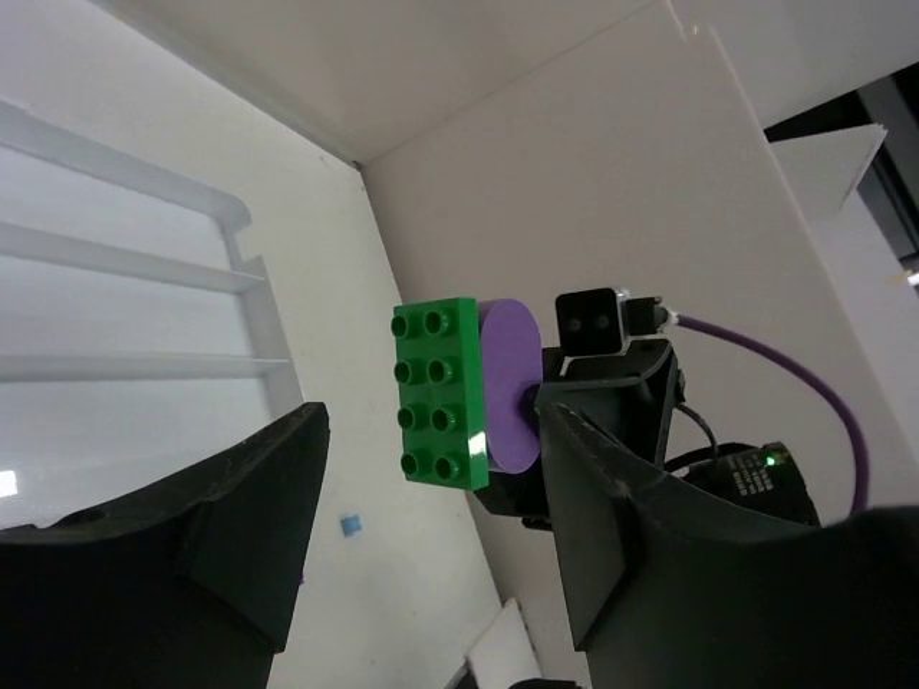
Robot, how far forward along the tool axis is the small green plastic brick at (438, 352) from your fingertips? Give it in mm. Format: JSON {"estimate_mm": 36}
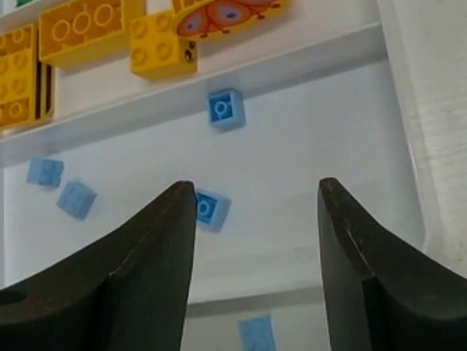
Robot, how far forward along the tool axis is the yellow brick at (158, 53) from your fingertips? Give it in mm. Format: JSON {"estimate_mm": 131}
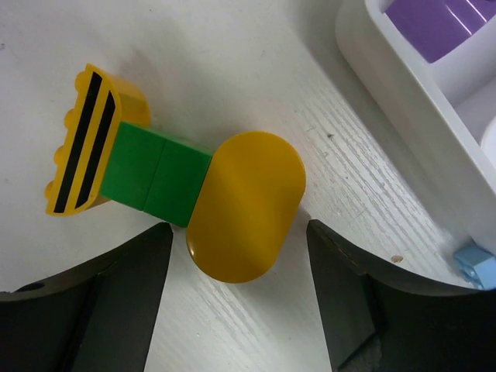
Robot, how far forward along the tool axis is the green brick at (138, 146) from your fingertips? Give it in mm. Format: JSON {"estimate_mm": 8}
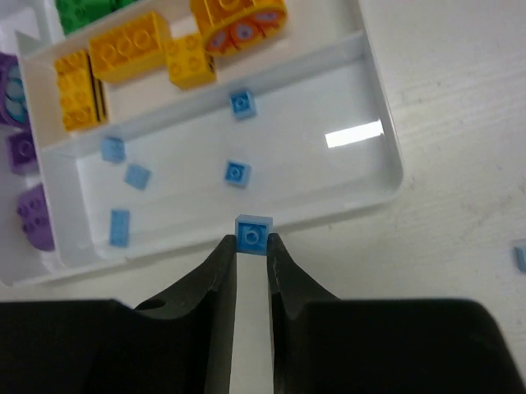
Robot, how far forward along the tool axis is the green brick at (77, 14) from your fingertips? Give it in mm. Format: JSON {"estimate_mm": 215}
